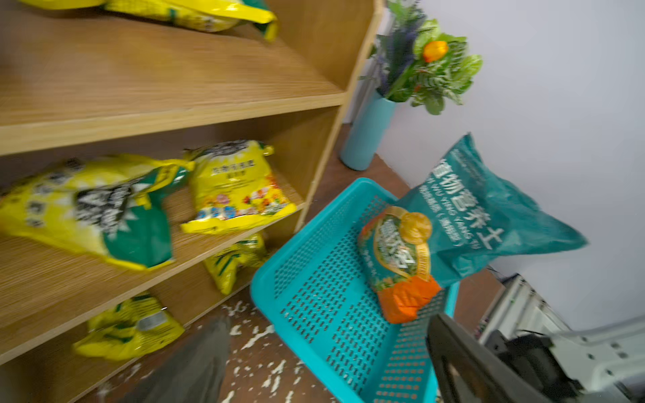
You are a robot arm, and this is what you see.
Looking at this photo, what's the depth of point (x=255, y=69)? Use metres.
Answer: 0.180
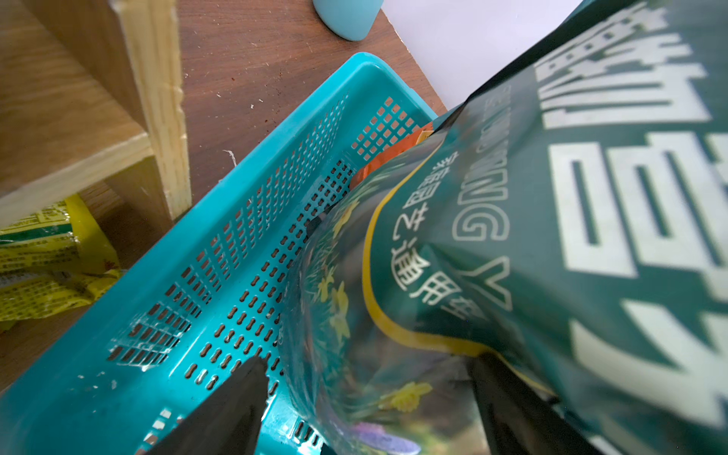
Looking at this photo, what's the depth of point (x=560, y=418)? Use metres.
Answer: 0.063
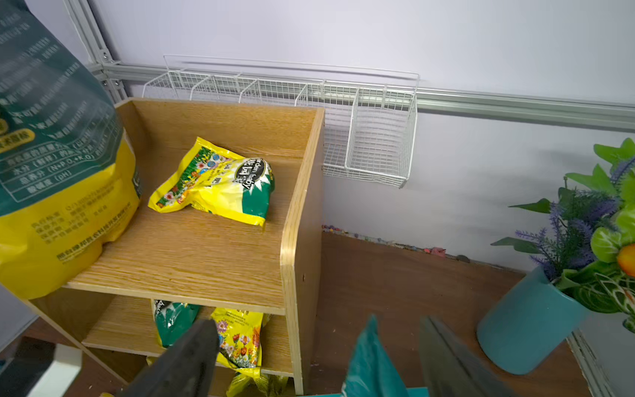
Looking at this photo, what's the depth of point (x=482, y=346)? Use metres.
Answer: 0.520
